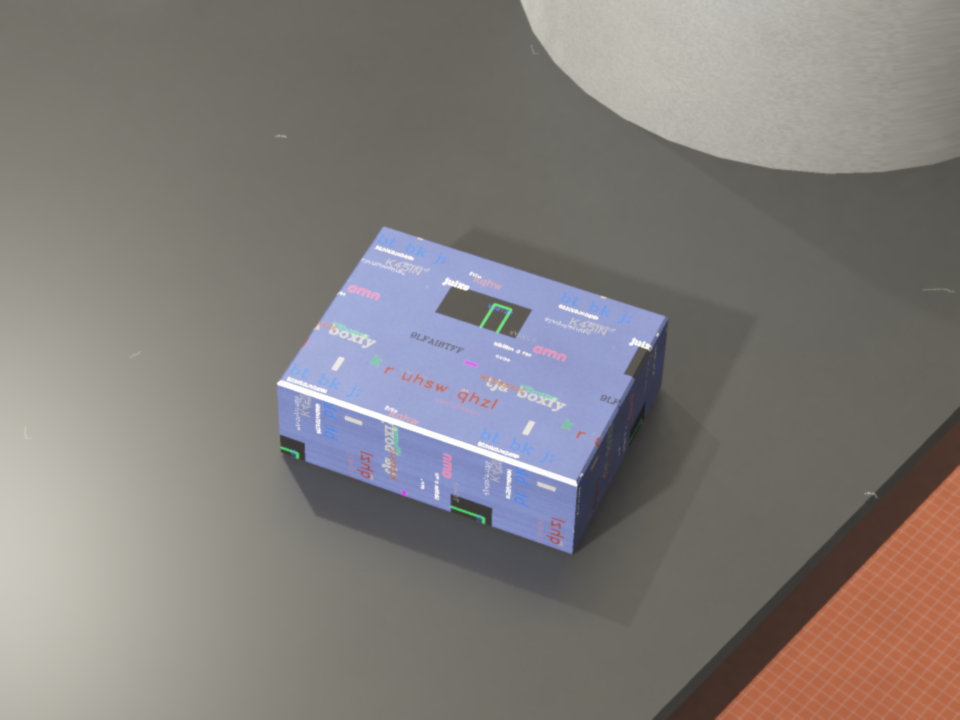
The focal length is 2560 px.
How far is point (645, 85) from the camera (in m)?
0.786
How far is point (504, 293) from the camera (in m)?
0.706
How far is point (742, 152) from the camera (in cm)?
78.5
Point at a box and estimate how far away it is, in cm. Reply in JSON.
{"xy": [473, 387], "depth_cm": 68.1}
